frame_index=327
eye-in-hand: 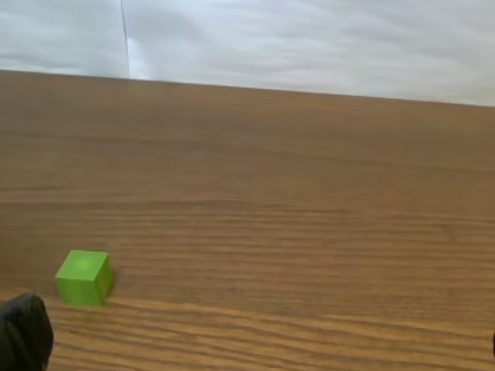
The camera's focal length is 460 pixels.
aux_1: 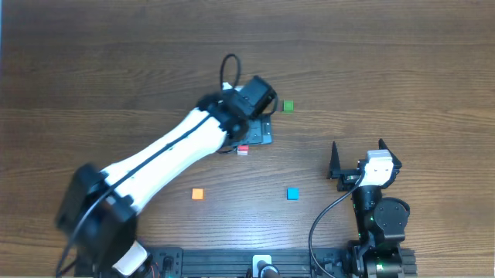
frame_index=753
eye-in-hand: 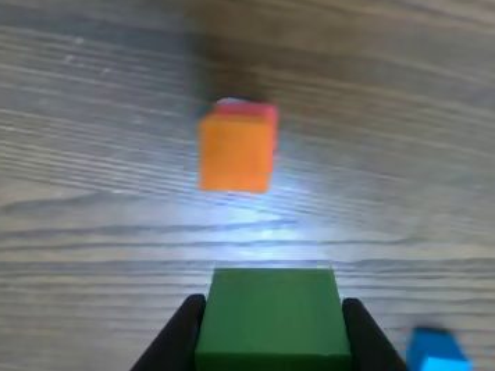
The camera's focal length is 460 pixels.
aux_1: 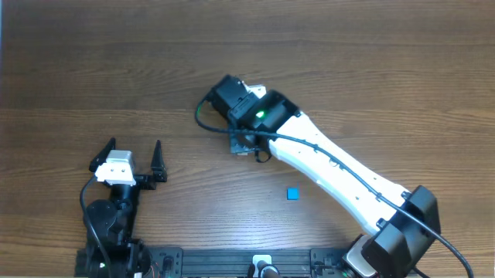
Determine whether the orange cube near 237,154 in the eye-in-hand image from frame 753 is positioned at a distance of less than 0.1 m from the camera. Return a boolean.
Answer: false
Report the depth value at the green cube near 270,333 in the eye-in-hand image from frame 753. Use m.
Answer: The depth is 0.081 m.
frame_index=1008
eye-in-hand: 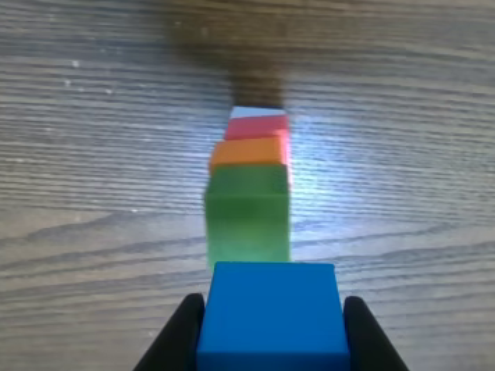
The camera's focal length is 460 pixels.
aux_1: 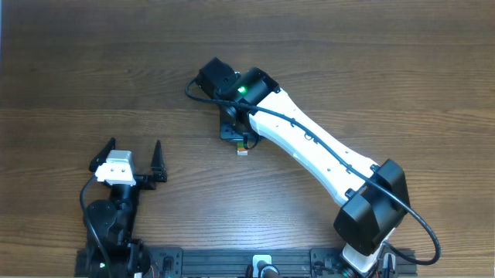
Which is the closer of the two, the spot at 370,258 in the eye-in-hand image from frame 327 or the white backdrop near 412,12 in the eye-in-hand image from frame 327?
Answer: The spot at 370,258 in the eye-in-hand image from frame 327, by the look of it.
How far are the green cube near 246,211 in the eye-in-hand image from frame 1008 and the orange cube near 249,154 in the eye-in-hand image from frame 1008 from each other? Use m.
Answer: My estimate is 0.027 m.
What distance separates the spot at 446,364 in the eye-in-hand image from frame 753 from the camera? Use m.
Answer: Somewhere near 0.241 m.
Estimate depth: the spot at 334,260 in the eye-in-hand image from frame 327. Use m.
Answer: Approximately 0.356 m.
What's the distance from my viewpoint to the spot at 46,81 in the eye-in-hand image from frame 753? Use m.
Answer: Its depth is about 0.243 m.
